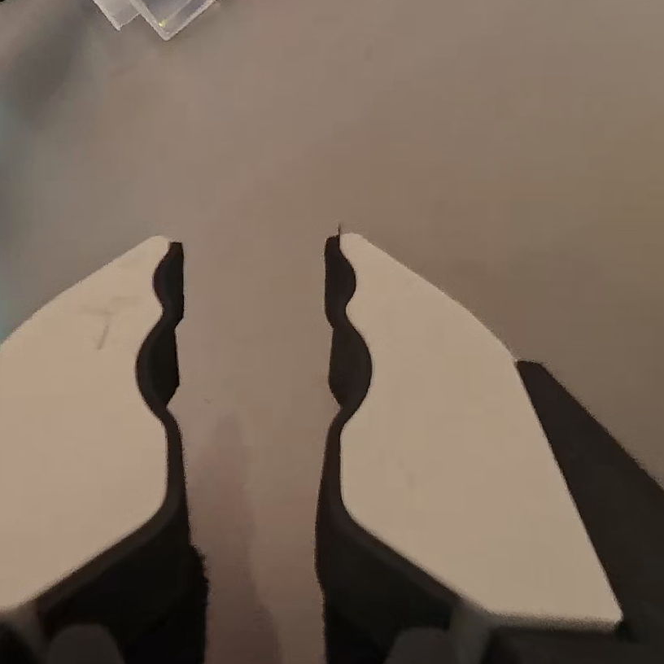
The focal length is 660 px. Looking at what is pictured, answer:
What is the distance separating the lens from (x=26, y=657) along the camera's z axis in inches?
2.46

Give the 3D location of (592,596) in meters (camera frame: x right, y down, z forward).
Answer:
(0.025, 0.025, 0.069)

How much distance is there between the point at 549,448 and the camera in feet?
0.277

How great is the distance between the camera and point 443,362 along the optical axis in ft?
0.315

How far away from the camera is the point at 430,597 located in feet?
0.222

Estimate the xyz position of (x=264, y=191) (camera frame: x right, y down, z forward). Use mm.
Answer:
(-29, -59, 263)

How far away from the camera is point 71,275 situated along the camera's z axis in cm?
29.9

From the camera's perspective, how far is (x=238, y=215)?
0.263 metres

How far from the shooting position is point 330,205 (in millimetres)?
240

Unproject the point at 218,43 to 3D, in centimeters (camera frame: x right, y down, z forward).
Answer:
(-6.6, -16.4, 35.4)

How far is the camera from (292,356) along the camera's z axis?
0.691 ft

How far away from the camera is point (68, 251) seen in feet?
1.026
